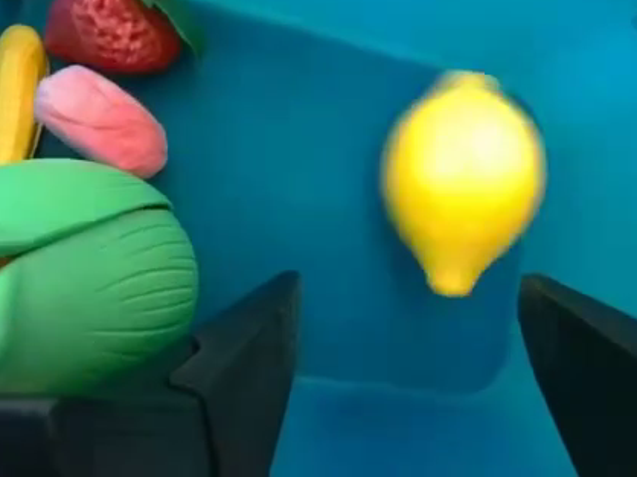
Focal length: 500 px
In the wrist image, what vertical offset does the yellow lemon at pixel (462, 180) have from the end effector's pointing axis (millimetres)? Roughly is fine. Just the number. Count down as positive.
-18

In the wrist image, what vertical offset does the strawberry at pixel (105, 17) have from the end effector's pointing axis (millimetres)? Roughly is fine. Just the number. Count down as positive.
-58

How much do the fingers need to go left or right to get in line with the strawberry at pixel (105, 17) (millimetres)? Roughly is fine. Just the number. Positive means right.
-74

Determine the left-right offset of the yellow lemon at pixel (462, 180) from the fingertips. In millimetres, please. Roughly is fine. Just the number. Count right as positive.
+15

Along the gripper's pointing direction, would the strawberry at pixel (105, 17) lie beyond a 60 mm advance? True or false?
false

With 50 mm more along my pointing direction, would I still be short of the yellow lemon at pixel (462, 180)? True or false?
false

